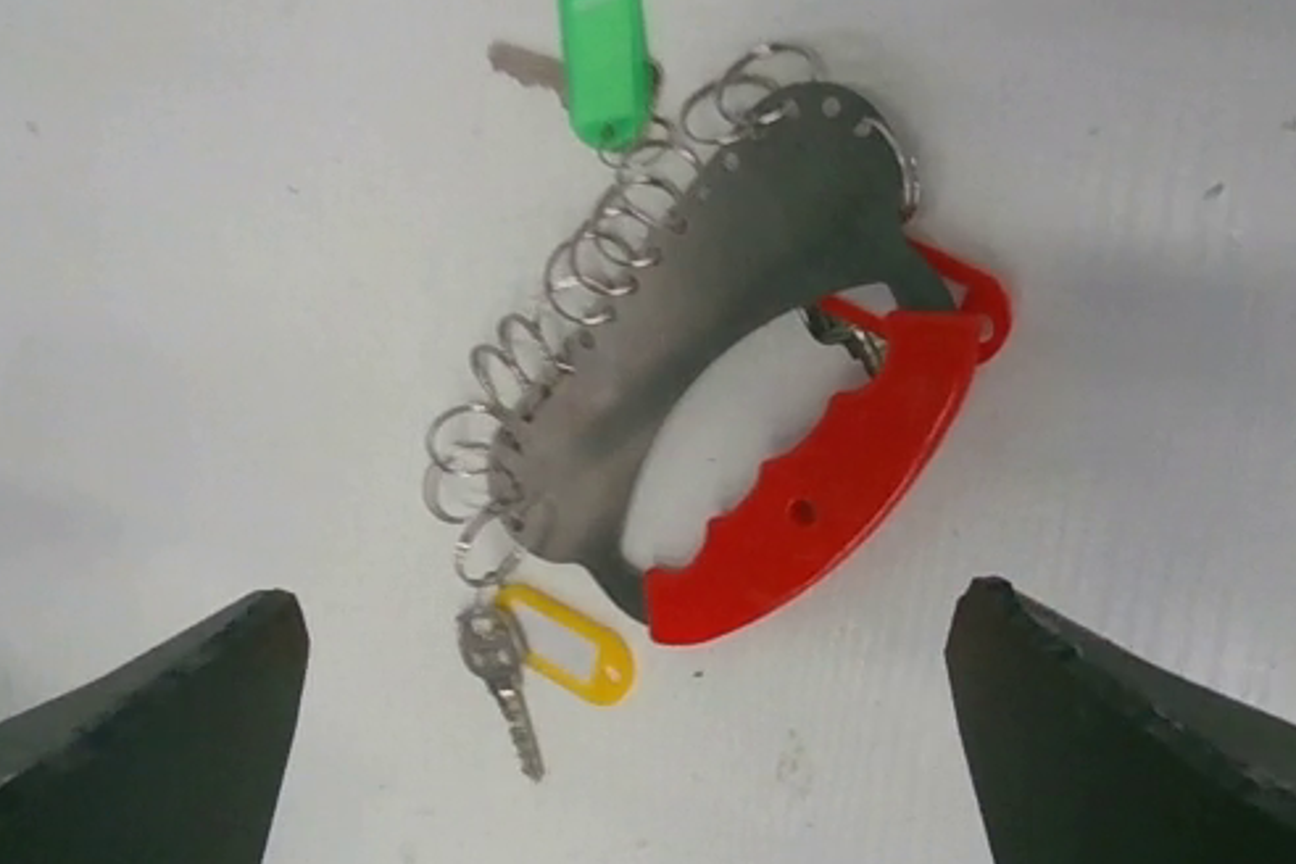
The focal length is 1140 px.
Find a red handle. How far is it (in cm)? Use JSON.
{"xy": [831, 472], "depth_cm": 26.4}
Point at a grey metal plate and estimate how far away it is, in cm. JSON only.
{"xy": [704, 325], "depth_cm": 28.0}
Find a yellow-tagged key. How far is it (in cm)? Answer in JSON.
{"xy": [565, 649], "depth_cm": 32.1}
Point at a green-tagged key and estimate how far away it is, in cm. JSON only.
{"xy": [599, 11], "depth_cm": 28.0}
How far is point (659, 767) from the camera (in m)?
0.310
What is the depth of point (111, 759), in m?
0.094
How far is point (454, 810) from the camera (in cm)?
35.3
